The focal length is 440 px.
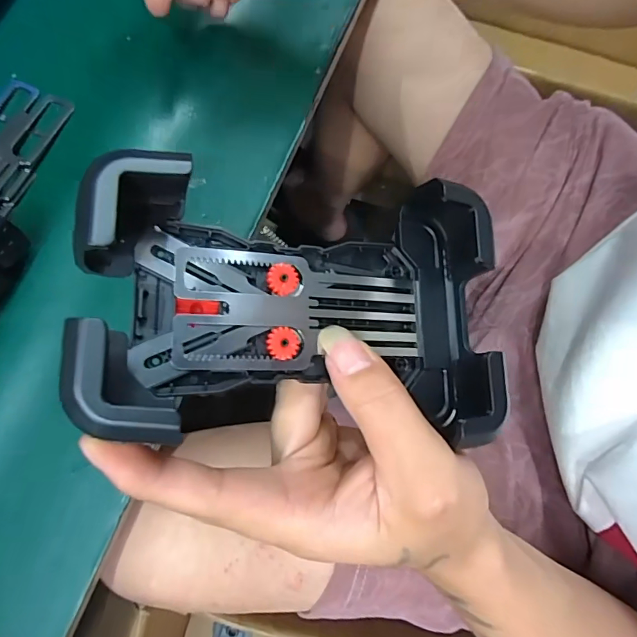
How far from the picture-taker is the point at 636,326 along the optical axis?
0.895ft

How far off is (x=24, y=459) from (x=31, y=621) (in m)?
0.076

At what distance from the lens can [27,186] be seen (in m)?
0.245

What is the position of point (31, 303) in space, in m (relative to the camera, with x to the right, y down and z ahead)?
(-0.156, -0.008, 0.229)

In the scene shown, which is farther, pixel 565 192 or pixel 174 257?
pixel 565 192

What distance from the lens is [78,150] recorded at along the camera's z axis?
0.255 m

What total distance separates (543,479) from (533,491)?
0.055ft

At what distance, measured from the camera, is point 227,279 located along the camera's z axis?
15.8cm

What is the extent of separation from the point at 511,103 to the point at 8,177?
14.62 inches

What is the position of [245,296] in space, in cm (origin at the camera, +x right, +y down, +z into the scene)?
(-2.7, -0.8, 15.7)

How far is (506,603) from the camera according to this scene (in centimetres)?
19.0

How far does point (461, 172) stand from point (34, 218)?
0.332 metres

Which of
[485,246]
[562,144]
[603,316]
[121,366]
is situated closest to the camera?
[121,366]

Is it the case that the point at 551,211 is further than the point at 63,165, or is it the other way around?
the point at 551,211

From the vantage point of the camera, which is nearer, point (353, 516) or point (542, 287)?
point (353, 516)

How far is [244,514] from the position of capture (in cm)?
13.8

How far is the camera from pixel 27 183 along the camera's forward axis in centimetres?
24.4

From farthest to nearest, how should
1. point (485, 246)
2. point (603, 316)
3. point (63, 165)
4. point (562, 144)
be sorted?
point (562, 144) → point (603, 316) → point (63, 165) → point (485, 246)

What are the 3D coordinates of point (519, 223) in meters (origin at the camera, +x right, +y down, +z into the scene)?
(0.176, -0.084, 0.406)

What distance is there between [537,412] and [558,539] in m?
0.092

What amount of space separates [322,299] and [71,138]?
20.4 cm

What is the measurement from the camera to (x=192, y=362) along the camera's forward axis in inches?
5.79

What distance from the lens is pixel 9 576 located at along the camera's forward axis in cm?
21.2
